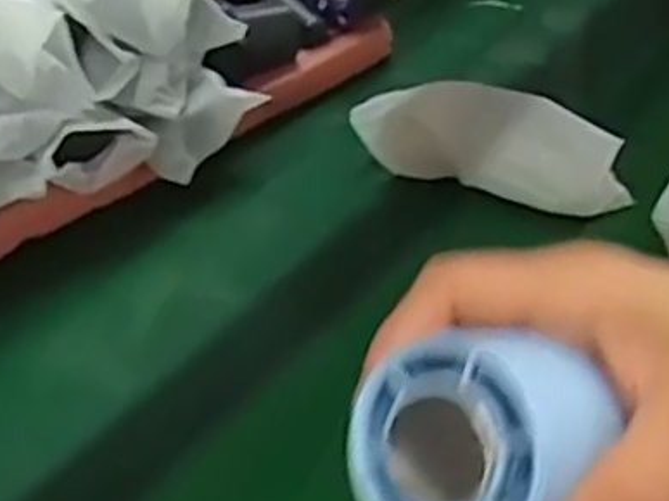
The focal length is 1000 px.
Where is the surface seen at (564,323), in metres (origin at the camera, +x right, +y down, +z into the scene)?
(0.061, 0.019, 0.261)

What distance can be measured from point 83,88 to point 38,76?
38 mm

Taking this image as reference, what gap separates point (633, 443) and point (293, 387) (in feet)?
1.489

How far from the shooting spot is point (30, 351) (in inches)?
29.47

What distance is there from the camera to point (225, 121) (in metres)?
0.720

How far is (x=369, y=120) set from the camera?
2.357 feet

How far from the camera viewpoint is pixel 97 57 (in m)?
0.683

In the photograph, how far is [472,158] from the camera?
68.9 centimetres

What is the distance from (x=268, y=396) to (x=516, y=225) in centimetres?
21.0

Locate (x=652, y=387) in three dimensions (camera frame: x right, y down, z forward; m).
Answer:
(0.079, 0.034, 0.247)

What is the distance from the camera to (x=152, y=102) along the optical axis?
691 mm

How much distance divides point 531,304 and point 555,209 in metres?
0.440

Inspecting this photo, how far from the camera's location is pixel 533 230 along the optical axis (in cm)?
70.1

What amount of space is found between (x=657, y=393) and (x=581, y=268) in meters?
0.040

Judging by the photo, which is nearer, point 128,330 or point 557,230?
point 557,230

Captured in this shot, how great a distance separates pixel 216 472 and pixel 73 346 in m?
0.197

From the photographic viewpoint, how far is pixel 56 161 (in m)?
0.656

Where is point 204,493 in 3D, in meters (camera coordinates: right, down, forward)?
(-0.080, 0.150, 0.632)

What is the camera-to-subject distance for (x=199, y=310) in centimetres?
85.3
